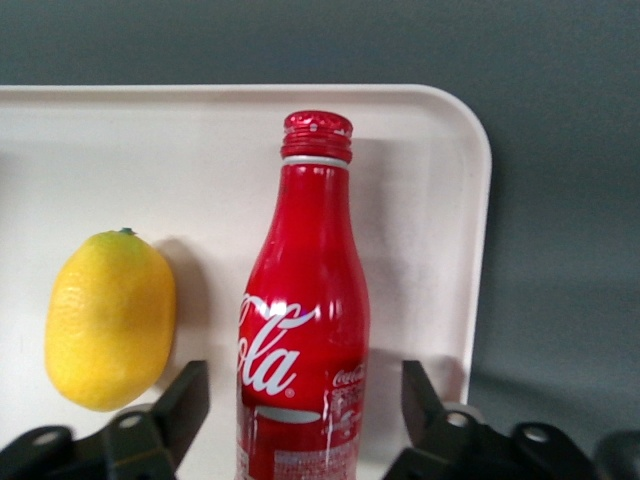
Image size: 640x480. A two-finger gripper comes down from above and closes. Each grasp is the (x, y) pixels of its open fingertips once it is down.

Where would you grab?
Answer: [[135, 408], [138, 221]]

